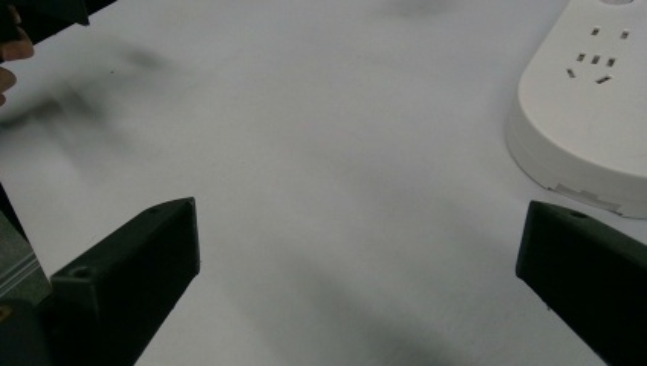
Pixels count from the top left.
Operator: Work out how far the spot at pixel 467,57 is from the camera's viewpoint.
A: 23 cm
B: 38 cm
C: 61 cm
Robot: A: 23 cm
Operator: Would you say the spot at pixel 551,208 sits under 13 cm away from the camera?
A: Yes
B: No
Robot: A: Yes
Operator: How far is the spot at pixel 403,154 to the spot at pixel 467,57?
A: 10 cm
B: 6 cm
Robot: A: 10 cm
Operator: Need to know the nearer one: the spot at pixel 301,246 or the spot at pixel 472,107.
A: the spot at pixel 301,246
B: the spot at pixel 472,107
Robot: A: the spot at pixel 301,246
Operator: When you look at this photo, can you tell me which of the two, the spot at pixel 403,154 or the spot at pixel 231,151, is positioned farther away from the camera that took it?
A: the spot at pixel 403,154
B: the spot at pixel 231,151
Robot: B: the spot at pixel 231,151
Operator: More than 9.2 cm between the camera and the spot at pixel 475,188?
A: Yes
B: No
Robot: A: Yes
